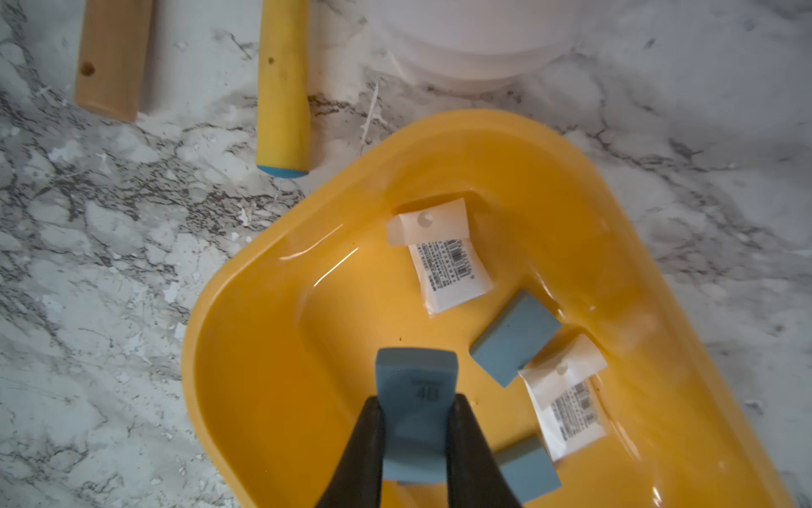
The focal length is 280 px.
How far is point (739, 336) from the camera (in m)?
0.15
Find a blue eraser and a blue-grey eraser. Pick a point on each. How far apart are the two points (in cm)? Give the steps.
Blue eraser: pixel (520, 332), depth ≈ 14.8 cm
Blue-grey eraser: pixel (525, 464), depth ≈ 15.6 cm
Difference across the image ≈ 7.0 cm
Depth difference = 15.6 − 14.8 = 0.8 cm
Straight-line distance = √(difference across the image² + depth difference²) = √(7.0² + 0.8²) = 7.0 cm
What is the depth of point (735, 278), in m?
0.15
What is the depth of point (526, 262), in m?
0.15
